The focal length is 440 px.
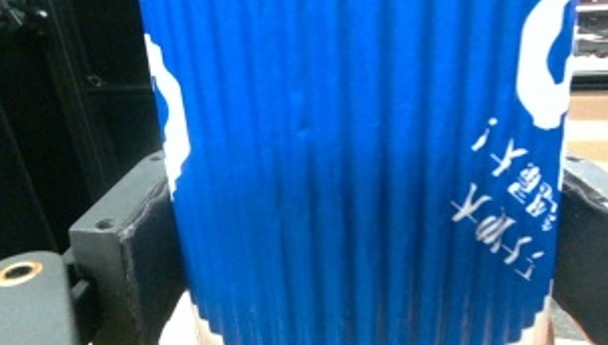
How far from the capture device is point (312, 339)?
62 mm

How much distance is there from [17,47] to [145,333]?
1320 millimetres

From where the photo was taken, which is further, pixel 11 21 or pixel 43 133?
pixel 43 133

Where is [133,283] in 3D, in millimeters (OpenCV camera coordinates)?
(-26, 17, 69)

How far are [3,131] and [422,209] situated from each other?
132.0cm

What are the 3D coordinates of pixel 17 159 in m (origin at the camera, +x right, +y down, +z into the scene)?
(-0.740, -0.035, 1.155)

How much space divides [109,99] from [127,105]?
0.057m

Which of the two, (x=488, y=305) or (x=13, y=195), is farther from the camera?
(x=13, y=195)

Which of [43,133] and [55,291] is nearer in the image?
[55,291]

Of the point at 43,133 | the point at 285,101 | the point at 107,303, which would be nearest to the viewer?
the point at 285,101

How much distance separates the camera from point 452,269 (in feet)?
0.187

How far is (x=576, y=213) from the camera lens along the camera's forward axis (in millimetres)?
74

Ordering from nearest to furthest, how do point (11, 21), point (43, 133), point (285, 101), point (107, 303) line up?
point (285, 101) → point (107, 303) → point (11, 21) → point (43, 133)

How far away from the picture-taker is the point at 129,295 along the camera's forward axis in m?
0.069

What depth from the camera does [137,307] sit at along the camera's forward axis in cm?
7.1

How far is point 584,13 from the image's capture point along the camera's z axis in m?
1.466

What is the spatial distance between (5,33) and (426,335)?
1.338 meters

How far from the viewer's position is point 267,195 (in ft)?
0.181

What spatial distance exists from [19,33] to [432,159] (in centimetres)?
131.7

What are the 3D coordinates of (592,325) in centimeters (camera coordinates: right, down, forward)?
(5.0, 2.6, 7.4)

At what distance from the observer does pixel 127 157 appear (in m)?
1.367

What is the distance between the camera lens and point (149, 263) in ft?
0.237

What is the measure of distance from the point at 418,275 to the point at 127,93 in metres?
1.346
